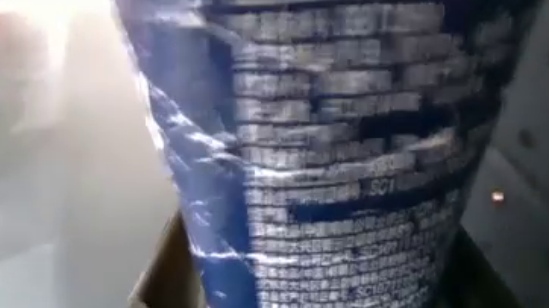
Input: Please report the distance between the lens and pixel x=29, y=279. Answer in centimetres. Use a full sentence.
Output: Pixel x=29, y=279 sits 25.8cm from the camera.
Input: If I'm looking through this camera, how far away is pixel x=150, y=161? Answer in centimetres. Use a full sentence.
Output: The distance between the camera and pixel x=150, y=161 comes out to 32.6cm.
Input: What depth does the camera see pixel x=32, y=150 at? Answer in centimetres. Use a full sentence.
Output: From the viewpoint of this photo, pixel x=32, y=150 is 33.1cm away.
Input: From the camera's point of view, which is nearer: pixel x=41, y=237 or pixel x=542, y=85? Use a full sentence.
Output: Comparing pixel x=41, y=237 and pixel x=542, y=85, the smaller distance from the camera belongs to pixel x=542, y=85.
Input: how far pixel x=147, y=243 from pixel x=58, y=141
Answer in centimetres. Use a full sentence.
Output: Taking depth into account, pixel x=147, y=243 and pixel x=58, y=141 are 11.8cm apart.
Input: depth of pixel x=147, y=243
Answer in centimetres. Use a full sentence.
Output: The distance between the camera and pixel x=147, y=243 comes out to 27.2cm.
Input: Compute the depth of pixel x=58, y=141 in camera coordinates. Answer in centimetres. Use a full sentence.
Output: From the viewpoint of this photo, pixel x=58, y=141 is 33.8cm away.
Input: Straight-line distance, pixel x=29, y=279 to pixel x=150, y=161? Answer in centimetres. Use a full sentence.
Output: Going straight from pixel x=29, y=279 to pixel x=150, y=161 covers 10.4cm.
